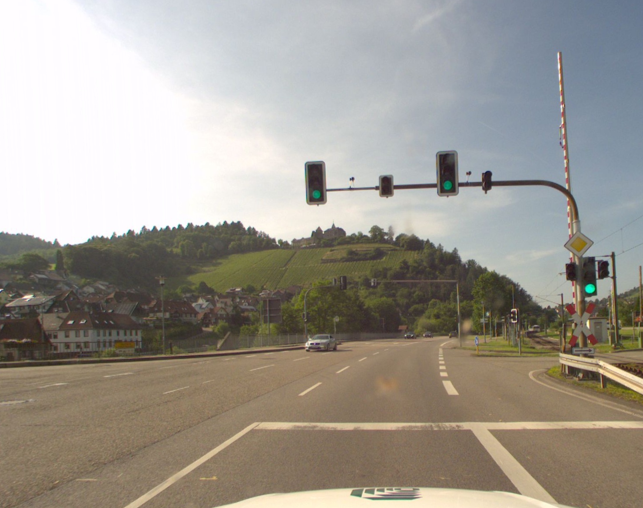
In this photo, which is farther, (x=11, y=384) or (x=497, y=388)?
(x=11, y=384)

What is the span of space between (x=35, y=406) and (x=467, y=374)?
12270mm

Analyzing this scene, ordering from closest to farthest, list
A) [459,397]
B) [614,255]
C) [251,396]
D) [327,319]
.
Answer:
[459,397] < [251,396] < [614,255] < [327,319]

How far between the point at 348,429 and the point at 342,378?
744 centimetres

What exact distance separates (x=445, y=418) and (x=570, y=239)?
8118mm

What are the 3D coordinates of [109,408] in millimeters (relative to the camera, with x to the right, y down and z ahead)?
(-4155, 3068, 8635)

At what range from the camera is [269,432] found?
6165mm

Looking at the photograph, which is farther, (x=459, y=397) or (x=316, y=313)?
(x=316, y=313)

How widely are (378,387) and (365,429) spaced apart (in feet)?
16.2

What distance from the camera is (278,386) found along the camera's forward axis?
1157 cm

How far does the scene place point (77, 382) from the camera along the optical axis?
521 inches

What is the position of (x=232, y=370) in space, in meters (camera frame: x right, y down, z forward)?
(-3.43, 4.54, 16.61)

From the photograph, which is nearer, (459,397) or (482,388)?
(459,397)

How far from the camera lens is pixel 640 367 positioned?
16058 mm

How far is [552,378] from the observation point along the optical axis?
11702 millimetres

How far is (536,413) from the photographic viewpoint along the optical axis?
22.7 feet

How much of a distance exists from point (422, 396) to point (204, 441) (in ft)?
17.7

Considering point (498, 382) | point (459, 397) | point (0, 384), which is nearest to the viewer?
point (459, 397)

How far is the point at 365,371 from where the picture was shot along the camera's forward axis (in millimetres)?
15791

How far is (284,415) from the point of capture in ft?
24.3

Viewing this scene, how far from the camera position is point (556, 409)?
7360 mm

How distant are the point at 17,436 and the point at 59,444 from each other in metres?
1.13

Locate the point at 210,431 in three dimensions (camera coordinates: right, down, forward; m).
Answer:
(-1.68, 2.69, 6.39)
